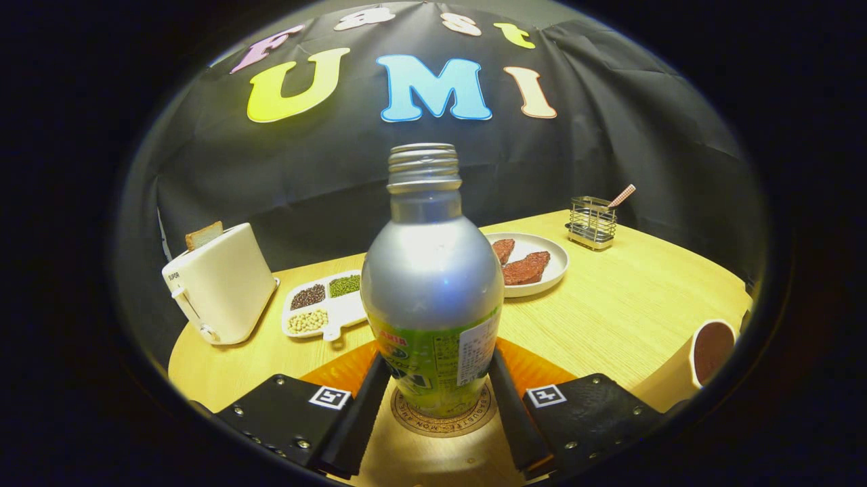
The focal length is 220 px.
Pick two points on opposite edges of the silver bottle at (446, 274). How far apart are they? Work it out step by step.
Physical size ≈ 5.7 cm
Opposite edges: (362, 300), (497, 259)
Apparent size = √((497 - 362)² + (300 - 259)²) = 141 px
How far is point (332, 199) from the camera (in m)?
0.456
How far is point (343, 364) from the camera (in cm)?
9.8
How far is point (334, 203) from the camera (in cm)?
46.1
